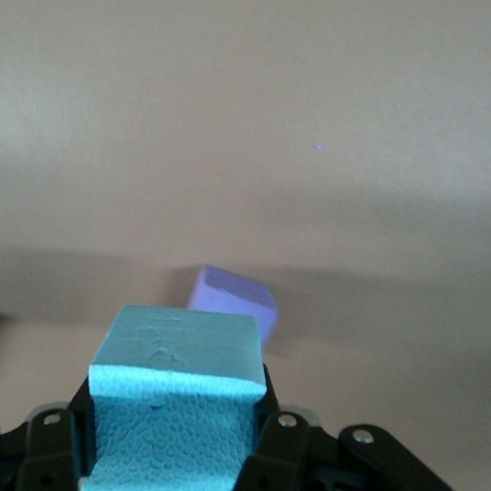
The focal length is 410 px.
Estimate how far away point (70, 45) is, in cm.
31.9
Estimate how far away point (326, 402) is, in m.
0.378
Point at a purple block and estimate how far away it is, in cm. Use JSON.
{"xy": [222, 290], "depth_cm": 30.0}
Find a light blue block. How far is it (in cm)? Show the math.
Pixel: (177, 384)
Opposite edges: (93, 397), (254, 403)
Span in pixels = √((254 - 93)² + (403 - 397)²) = 161 px
Real span ≈ 5.2 cm
Depth = focal length × real span / span in pixels = 410 × 5.2 / 161 = 13.2 cm
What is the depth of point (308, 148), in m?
0.334
